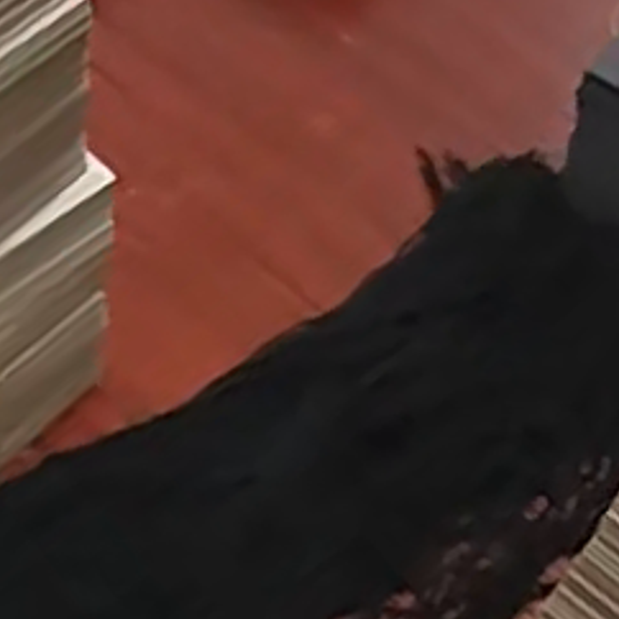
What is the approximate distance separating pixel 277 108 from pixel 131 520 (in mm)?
206

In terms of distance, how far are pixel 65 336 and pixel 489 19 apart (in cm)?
26.5

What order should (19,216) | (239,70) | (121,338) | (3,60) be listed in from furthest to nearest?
(239,70)
(121,338)
(19,216)
(3,60)

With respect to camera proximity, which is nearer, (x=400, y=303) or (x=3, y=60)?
(x=3, y=60)

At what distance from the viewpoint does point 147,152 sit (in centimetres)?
53.5

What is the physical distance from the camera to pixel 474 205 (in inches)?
20.74

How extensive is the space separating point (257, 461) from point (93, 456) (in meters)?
0.051

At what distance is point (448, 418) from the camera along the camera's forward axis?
459mm

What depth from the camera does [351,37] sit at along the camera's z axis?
1.995 ft

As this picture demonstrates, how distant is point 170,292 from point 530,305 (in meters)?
0.122

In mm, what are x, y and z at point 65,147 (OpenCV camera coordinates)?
(-65, -43, 395)

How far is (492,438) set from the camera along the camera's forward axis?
0.456m

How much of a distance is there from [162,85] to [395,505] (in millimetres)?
204

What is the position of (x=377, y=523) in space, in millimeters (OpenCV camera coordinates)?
(20, 64, 440)

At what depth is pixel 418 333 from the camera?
48.2 centimetres

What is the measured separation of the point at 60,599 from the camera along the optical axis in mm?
415

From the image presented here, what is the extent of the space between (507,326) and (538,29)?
0.188m

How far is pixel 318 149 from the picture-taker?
0.565 meters

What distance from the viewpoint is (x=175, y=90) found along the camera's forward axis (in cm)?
56.4

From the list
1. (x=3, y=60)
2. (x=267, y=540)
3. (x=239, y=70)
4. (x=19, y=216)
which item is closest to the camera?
(x=3, y=60)

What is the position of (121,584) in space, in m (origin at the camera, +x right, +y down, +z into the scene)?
(-0.054, 0.079, 0.420)

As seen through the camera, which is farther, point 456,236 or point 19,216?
point 456,236

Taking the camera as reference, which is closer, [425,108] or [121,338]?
[121,338]
